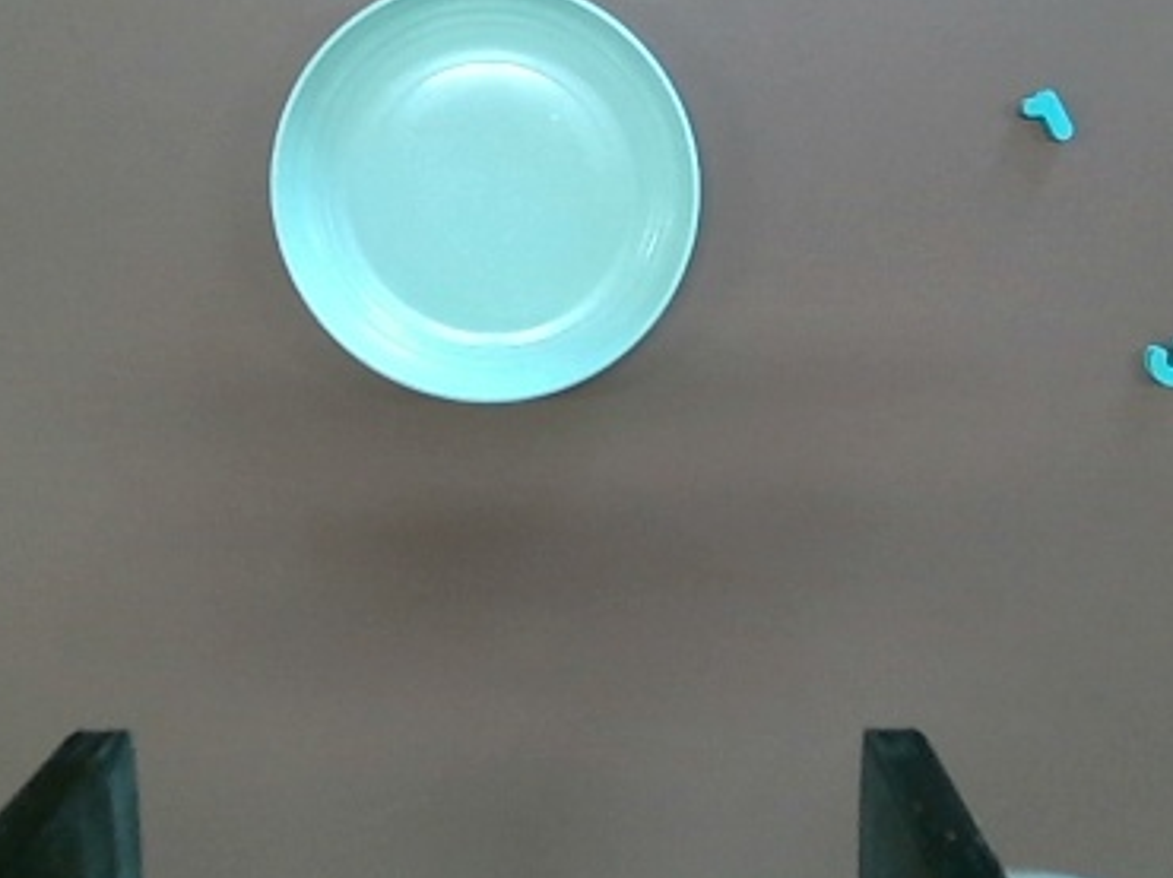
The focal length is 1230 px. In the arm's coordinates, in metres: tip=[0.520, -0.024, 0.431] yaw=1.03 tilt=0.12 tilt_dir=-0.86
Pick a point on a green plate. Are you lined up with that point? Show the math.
Green plate: at (483, 185)
Where the gripper would land: (592, 242)
Gap right in the picture ≈ -0.051 m
Gap up in the picture ≈ 0.029 m
Picture right, in the arm's axes = (cos(yaw), sin(yaw)) = (cos(1.03), sin(1.03)) = (0.515, 0.857)
Picture up, in the arm's axes = (-sin(yaw), cos(yaw)) = (-0.857, 0.515)
Move = gap right · picture right + gap up · picture up = -0.051 · (0.515, 0.857) + 0.029 · (-0.857, 0.515) = (-0.051, -0.029) m
Target = tip + move = (0.520, -0.024) + (-0.051, -0.029) = (0.469, -0.053) m
Distance to move = √((-0.051)² + (-0.029)²) = 0.059 m
Lined up (within 0.02 m)? 0.059 ≥ 0.02, so no
